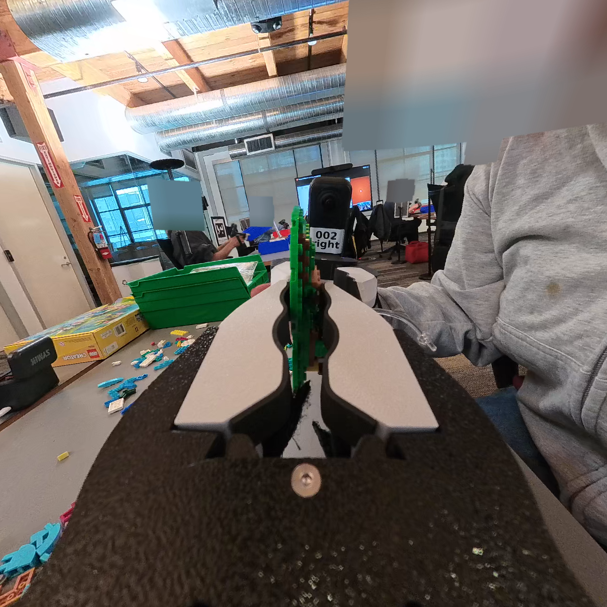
Operator: For pixel (x=448, y=230) and pixel (x=583, y=402), which is farther from the camera? Tell me briefly.
Robot: Probably pixel (x=448, y=230).
Operator: Tell me the distance from the viewpoint to pixel (x=322, y=180). Tell me briefly.
Robot: 0.26m, roughly.
Operator: Depth reading at pixel (x=148, y=24)? Tell me briefly.
Robot: 2.02m or so.
Operator: How far into the scene is pixel (x=133, y=131), counting from the camera? Answer in a sentence.
Robot: It's about 4.26m away.
Operator: Guess how far pixel (x=533, y=335) is from the lens. Answer in a sentence.
Robot: Its depth is about 0.24m.
Operator: Does pixel (x=58, y=262) fall at a range of less than 2m from the camera?
Robot: no
